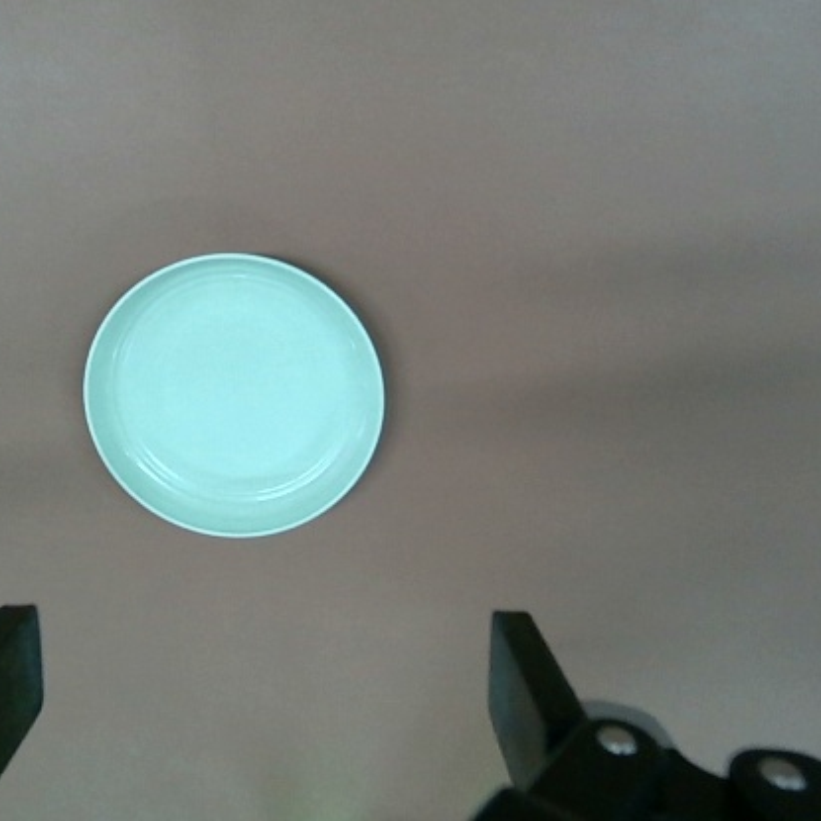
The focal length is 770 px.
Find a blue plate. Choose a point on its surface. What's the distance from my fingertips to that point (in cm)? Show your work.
Where the fingertips would meet: pixel (273, 628), depth ~ 16.4 cm
Blue plate: pixel (232, 374), depth ~ 52.6 cm
Forward = object depth - fingertip depth = 52.6 - 16.4 = 36.2 cm
Right of the fingertips ~ -5.2 cm
Down from the fingertips ~ -4.2 cm
Total distance = sqrt(forward**2 + right**2 + down**2) = sqrt(36.2**2 + (-5.2)**2 + (-4.2)**2) = 36.8 cm
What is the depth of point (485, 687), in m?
0.591
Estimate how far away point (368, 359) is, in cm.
50.2
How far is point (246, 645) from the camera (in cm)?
58.8
